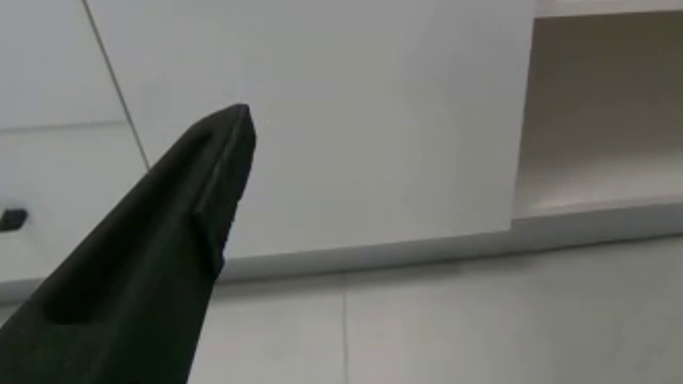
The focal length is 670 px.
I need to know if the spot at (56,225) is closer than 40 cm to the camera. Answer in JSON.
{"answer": false}

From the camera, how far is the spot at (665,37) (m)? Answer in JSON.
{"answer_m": 0.976}

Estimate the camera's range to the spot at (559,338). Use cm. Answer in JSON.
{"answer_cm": 80.2}

